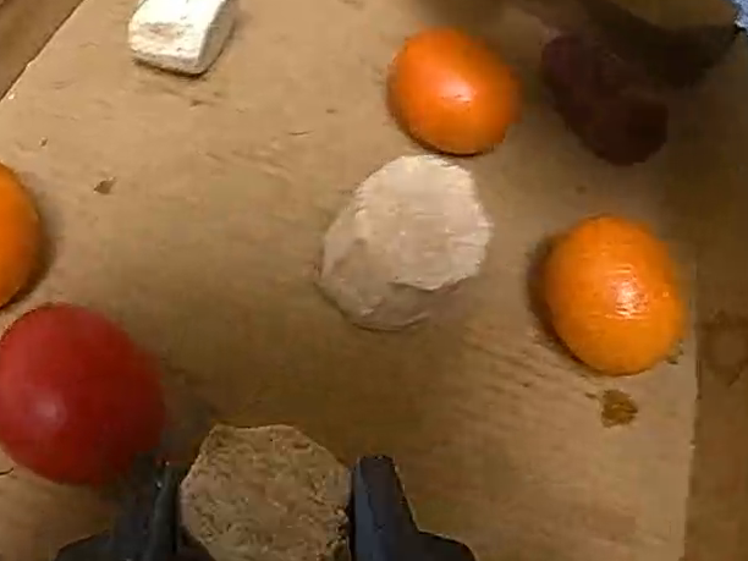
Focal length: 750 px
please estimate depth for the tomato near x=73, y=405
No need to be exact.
12 centimeters
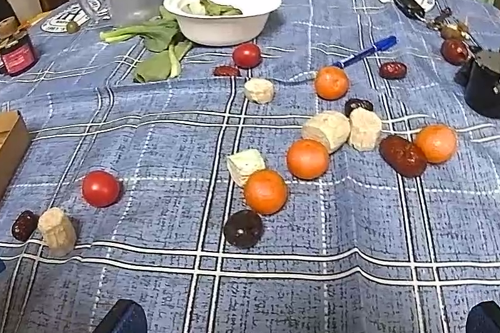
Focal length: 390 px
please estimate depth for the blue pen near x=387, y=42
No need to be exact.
46 centimeters
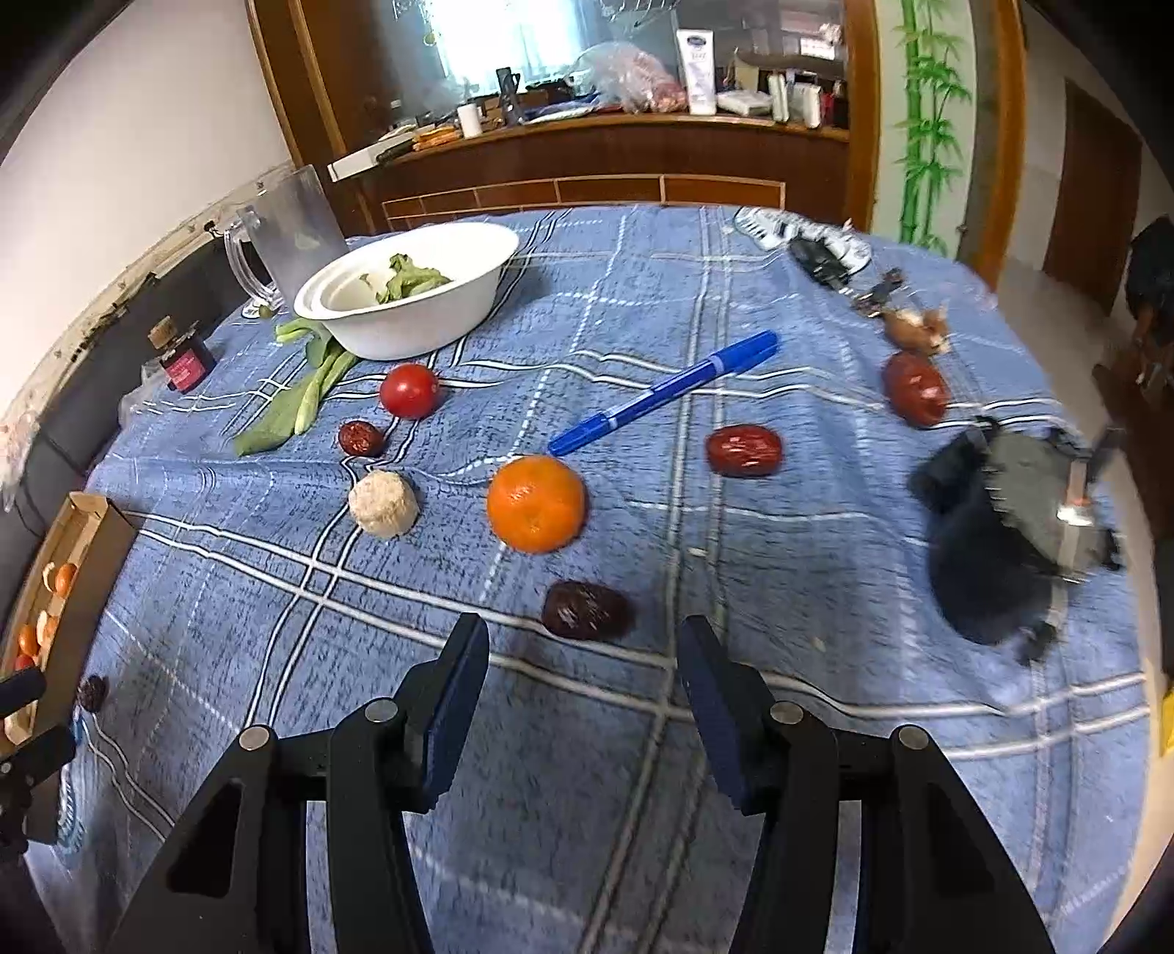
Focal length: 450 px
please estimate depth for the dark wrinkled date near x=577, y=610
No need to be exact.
13 centimeters
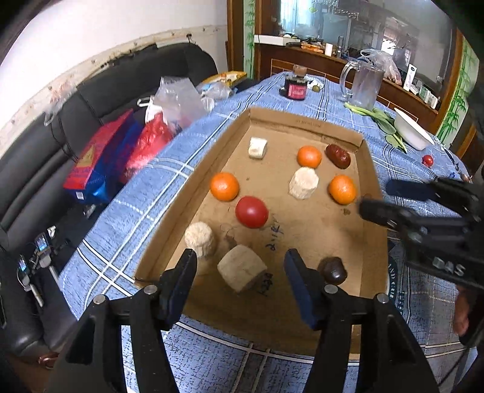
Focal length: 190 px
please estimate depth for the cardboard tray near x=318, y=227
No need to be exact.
19 centimeters
